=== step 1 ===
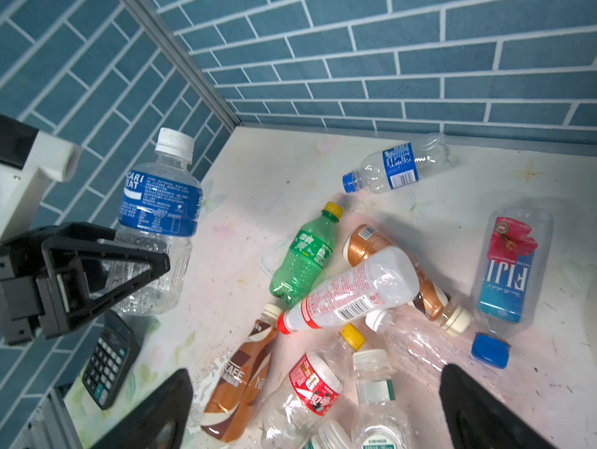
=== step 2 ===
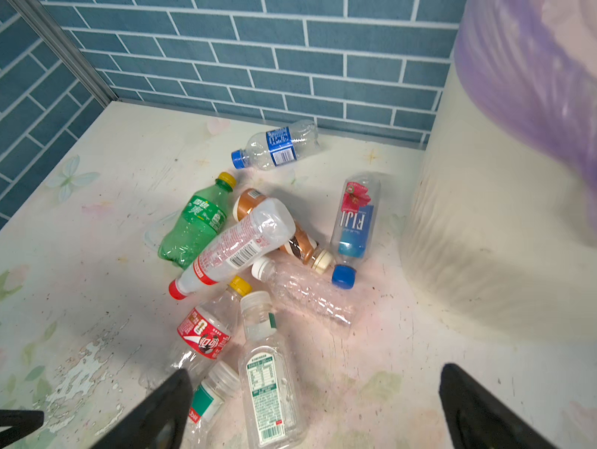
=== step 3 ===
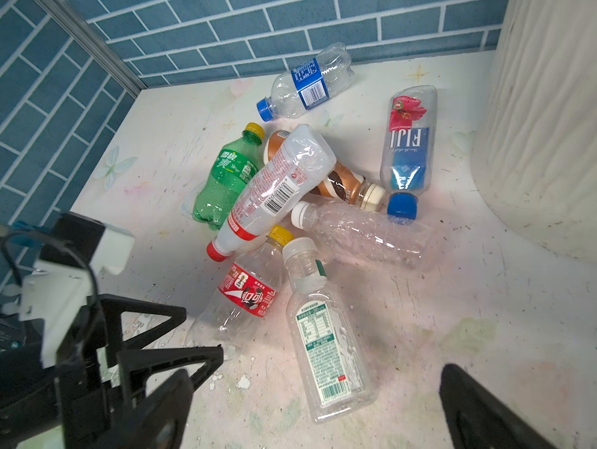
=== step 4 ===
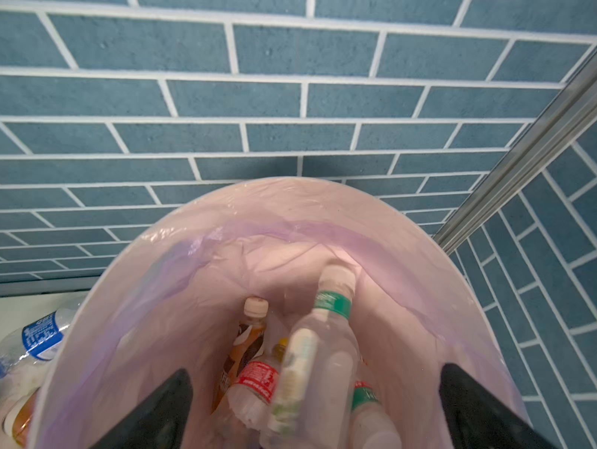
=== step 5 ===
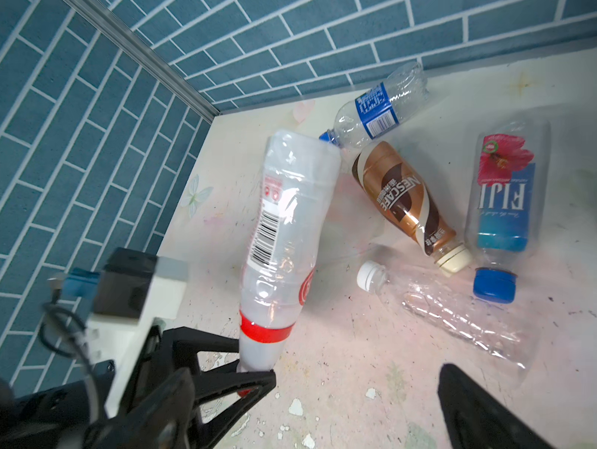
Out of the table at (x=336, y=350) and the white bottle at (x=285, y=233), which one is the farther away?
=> The farther one is the table.
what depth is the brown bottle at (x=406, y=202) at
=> It's 26.4 cm away.
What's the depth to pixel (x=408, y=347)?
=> Roughly 26.1 cm.
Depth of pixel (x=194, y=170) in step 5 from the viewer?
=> Roughly 66.9 cm.
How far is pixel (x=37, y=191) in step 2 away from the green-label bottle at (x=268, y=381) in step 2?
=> Approximately 61.8 cm.
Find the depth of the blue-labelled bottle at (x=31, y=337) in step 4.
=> I'd estimate 37.0 cm.
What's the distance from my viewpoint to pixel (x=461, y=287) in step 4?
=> Roughly 17.2 cm from the viewpoint.
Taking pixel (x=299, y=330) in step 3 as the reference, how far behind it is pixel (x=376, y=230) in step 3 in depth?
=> Depth difference is 4.7 cm.
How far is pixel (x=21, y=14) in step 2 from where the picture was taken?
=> 54.2 cm or so.
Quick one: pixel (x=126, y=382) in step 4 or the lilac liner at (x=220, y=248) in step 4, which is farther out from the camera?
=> The lilac liner at (x=220, y=248) in step 4 is farther.
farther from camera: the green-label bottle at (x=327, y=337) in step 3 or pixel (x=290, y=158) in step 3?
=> Pixel (x=290, y=158) in step 3 is farther.
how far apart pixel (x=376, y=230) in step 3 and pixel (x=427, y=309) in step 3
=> roughly 9.2 cm
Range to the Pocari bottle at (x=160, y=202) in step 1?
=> Estimated at 21.2 cm.
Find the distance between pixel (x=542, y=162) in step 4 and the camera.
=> Estimated at 31.2 cm.
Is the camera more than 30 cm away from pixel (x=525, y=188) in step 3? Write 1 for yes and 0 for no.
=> 0
